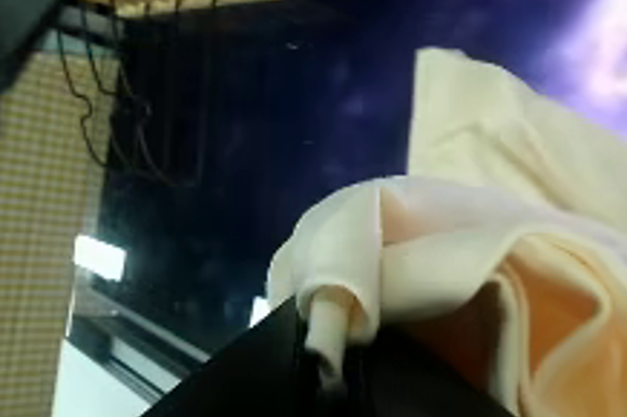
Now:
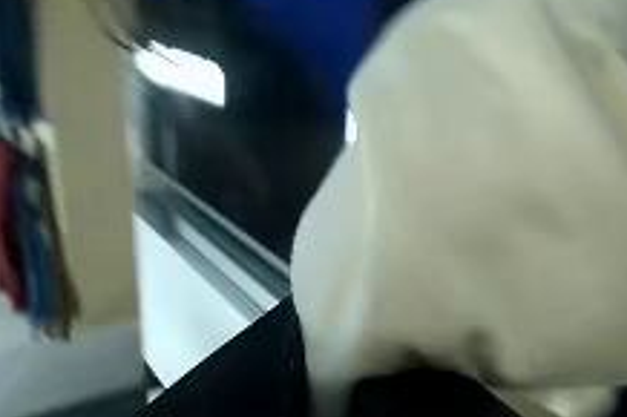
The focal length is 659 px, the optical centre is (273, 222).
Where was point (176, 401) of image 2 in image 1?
on the gripper
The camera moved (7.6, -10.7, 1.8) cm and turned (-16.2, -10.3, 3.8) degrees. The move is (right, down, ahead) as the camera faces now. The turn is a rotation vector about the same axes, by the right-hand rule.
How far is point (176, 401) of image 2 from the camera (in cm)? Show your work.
Same point in image 1: it moves with the camera, so can't triangulate
Depth ≈ 11.4 cm
